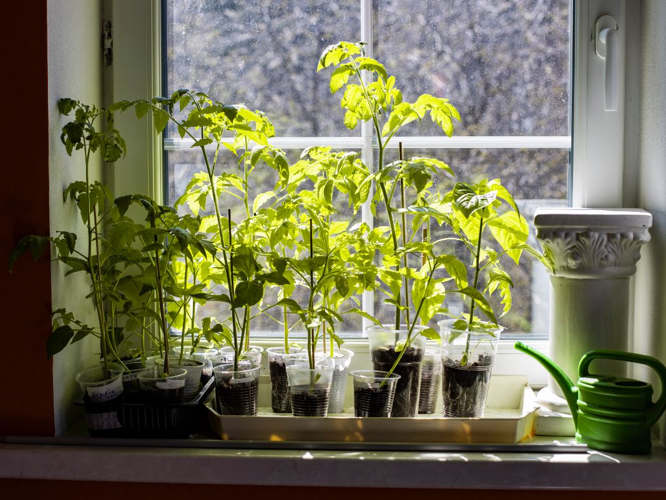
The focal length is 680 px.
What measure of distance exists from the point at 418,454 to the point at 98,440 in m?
0.60

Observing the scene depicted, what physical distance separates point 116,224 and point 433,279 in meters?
0.66

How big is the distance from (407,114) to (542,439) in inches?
27.5

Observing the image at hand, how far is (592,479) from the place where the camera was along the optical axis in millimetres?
1208

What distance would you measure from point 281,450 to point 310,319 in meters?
0.25

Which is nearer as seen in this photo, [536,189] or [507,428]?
[507,428]

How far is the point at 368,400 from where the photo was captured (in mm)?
1318

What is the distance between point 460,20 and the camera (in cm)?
154

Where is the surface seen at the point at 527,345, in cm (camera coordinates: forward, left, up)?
(152, -43, -21)

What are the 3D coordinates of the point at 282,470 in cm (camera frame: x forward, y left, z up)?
(123, 9, -40)

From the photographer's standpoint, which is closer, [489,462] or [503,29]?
[489,462]

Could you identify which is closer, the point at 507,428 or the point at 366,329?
the point at 507,428

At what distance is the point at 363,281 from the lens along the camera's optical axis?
129 centimetres

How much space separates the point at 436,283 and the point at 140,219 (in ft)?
2.30

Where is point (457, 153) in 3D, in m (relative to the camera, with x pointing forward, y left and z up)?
(1.55, -0.28, 0.22)

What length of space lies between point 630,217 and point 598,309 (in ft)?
0.63

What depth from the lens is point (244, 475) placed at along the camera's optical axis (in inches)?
49.1

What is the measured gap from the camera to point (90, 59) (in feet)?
4.92

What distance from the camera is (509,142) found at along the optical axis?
154 cm

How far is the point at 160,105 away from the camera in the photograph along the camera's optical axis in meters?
1.58

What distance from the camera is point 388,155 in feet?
5.11
